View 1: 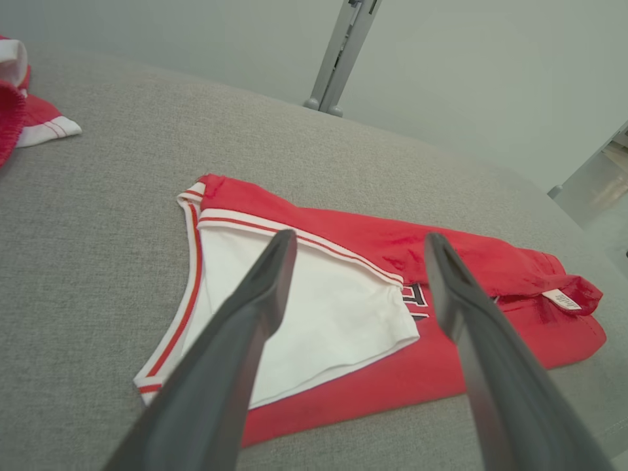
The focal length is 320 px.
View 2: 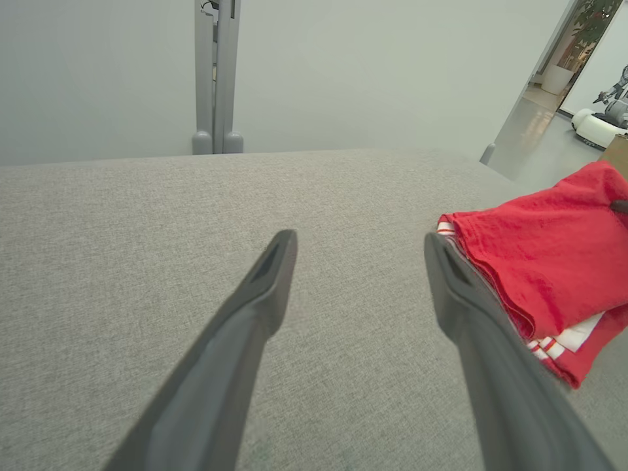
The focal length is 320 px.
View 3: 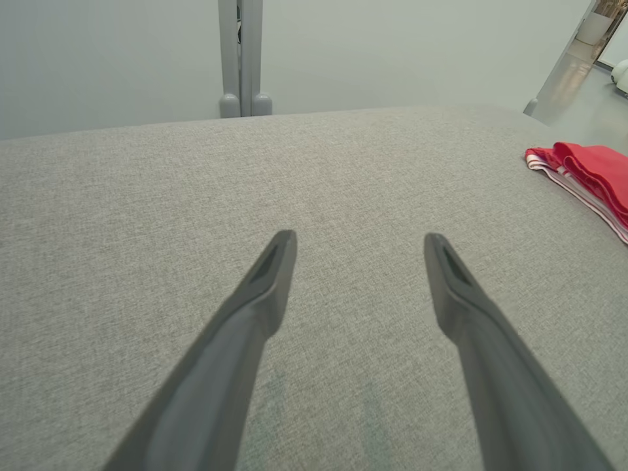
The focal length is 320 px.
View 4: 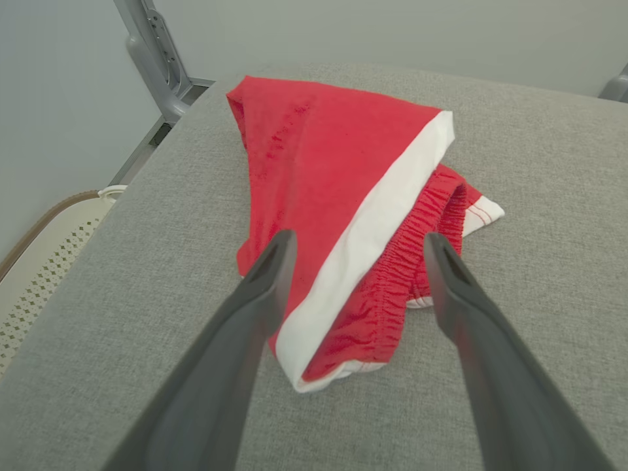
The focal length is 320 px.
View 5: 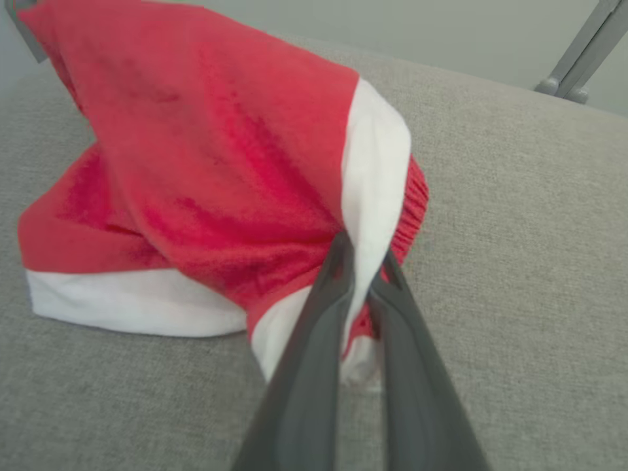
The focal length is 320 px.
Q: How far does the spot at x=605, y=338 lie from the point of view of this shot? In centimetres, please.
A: 13.6 centimetres.
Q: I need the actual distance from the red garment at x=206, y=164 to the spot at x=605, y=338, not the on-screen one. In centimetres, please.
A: 19.5 centimetres.
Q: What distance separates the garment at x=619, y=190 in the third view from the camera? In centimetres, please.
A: 29.5 centimetres.
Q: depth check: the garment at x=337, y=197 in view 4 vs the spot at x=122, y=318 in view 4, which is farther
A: The spot at x=122, y=318 in view 4.
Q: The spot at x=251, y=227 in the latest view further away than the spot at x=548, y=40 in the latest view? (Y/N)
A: N.
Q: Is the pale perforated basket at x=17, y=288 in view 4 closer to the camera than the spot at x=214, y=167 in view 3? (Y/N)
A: N.
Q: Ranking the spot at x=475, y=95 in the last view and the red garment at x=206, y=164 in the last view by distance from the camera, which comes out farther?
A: The spot at x=475, y=95 in the last view.
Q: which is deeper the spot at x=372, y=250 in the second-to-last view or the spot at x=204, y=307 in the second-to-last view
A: The spot at x=204, y=307 in the second-to-last view.
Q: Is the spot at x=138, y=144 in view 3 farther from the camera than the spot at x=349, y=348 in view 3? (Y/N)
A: Y.
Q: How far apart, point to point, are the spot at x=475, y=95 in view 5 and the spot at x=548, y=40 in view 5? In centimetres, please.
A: 43.7 centimetres.
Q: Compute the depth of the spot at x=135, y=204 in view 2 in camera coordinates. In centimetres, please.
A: 29.3 centimetres.
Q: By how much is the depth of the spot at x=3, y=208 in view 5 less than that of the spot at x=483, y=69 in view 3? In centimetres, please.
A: 67.7 centimetres.
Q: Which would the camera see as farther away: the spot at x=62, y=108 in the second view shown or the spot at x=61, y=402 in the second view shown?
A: The spot at x=62, y=108 in the second view shown.
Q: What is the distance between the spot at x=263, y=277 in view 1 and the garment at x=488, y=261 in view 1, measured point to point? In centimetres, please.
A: 31.7 centimetres.
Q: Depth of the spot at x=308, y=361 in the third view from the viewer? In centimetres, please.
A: 16.6 centimetres.
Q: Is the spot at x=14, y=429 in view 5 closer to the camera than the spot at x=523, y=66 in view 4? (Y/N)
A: Y.
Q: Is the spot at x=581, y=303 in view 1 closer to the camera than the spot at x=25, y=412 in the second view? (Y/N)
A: N.
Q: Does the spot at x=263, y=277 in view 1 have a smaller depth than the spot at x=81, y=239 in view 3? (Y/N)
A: Y.
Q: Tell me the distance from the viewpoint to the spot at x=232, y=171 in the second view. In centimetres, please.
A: 37.6 centimetres.
